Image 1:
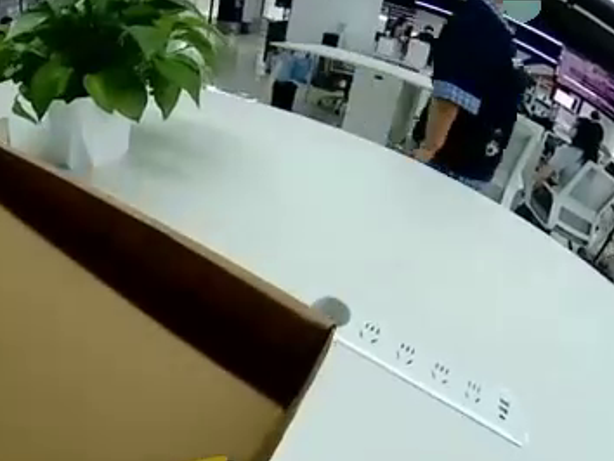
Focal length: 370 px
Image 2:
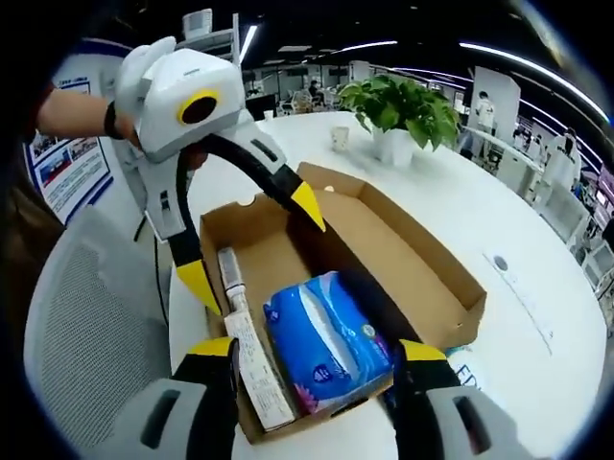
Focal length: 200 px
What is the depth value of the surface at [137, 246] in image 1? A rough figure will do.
6 inches

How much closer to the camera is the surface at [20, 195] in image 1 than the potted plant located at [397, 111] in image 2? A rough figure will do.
9 inches

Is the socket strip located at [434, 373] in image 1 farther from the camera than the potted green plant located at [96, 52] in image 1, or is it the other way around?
the potted green plant

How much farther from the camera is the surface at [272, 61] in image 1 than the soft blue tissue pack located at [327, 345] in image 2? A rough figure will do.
144 inches

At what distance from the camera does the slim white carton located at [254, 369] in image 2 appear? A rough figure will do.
6 inches

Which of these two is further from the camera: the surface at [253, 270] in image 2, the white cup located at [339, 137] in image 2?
the white cup located at [339, 137] in image 2

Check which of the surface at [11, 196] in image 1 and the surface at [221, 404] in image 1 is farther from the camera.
the surface at [11, 196] in image 1

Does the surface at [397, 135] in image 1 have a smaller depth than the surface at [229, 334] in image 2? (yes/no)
no

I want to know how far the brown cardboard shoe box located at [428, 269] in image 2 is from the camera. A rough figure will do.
10 inches

